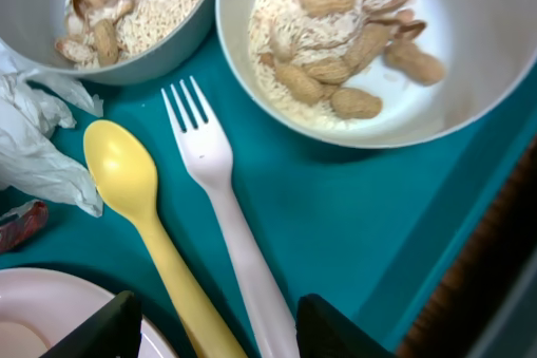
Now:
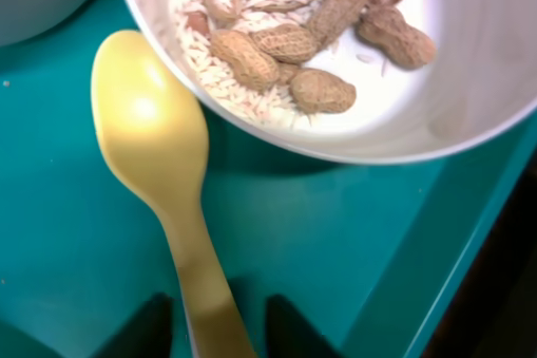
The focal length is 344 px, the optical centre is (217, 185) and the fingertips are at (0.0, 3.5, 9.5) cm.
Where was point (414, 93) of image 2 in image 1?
[430, 100]
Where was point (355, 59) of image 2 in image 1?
[383, 79]
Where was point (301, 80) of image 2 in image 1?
[337, 96]
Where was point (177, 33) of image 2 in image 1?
[253, 67]
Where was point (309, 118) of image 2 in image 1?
[346, 122]
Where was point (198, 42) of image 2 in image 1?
[267, 72]
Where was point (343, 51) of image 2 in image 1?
[373, 73]
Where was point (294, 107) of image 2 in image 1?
[334, 115]
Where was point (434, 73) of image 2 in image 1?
[445, 84]
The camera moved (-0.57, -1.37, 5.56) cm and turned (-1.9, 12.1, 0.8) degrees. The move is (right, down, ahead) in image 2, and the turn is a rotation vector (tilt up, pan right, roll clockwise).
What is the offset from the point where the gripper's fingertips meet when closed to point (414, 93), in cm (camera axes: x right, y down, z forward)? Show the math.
In image 1: (430, 100)
Lens distortion: small
Without the rotation = (430, 100) rotated by (1.9, -12.1, -0.8) degrees = (340, 94)
Shift in x = 340 − 414 = -74 px
Pixels from centre = 340 − 217 = 123 px
Depth = (focal length × move right − pixels from centre × move ahead) / shift = (344 × (-0.57) − 123 × 5.56) / (-74) = (-196.08 − 683.88) / (-74) = -879.96 / (-74) = 11.9 cm
Right of the camera = (x − centre x) × depth / focal length = (414 − 217) × 11.9 / 344 = 6.8 cm
Down from the camera = (y − centre y) × depth / focal length = (93 − 185) × 11.9 / 344 = -3.2 cm
Offset = (right, down, depth) − fingertips = (6.8, -3.2, 11.9) − (0.0, 3.5, 9.5) = (6.8, -6.7, 2.4) cm
If I closed now, would that point be between the fingertips? no
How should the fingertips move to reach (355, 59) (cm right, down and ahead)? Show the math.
In image 1: (383, 79)
Lens distortion: small
Without the rotation = (383, 79) rotated by (1.9, -12.1, -0.8) degrees = (300, 73)
Shift in x = 300 − 355 = -55 px
Pixels from centre = 300 − 217 = 83 px
Depth = (focal length × move right − pixels from centre × move ahead) / shift = (344 × (-0.57) − 83 × 5.56) / (-55) = (-196.08 − 461.48) / (-55) = -657.56 / (-55) = 12.0 cm
Right of the camera = (x − centre x) × depth / focal length = (355 − 217) × 12.0 / 344 = 4.8 cm
Down from the camera = (y − centre y) × depth / focal length = (59 − 185) × 12.0 / 344 = -4.4 cm
Offset = (right, down, depth) − fingertips = (4.8, -4.4, 12.0) − (0.0, 3.5, 9.5) = (4.8, -7.9, 2.5) cm
If I closed now, would that point be between the fingertips? no
